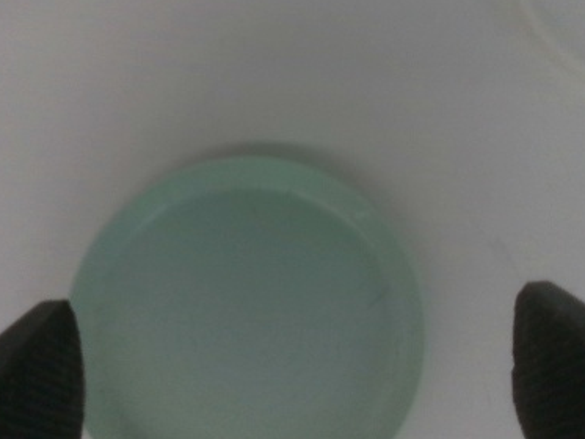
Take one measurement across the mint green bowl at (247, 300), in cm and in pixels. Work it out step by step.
Real size ~ 18.5 cm
Edge pixels: (72, 299), (417, 299)
Size in pixels = 417 - 72 = 345 px
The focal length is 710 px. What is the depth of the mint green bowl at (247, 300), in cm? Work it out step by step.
Distance = focal length * real size / size in pixels = 710 * 18.5 / 345 = 38.1 cm
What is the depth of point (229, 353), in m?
0.372
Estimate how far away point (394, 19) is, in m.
0.472
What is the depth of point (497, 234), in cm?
40.6
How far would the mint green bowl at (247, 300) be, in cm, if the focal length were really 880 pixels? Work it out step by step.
Distance = focal length * real size / size in pixels = 880 * 18.5 / 345 = 47.2 cm
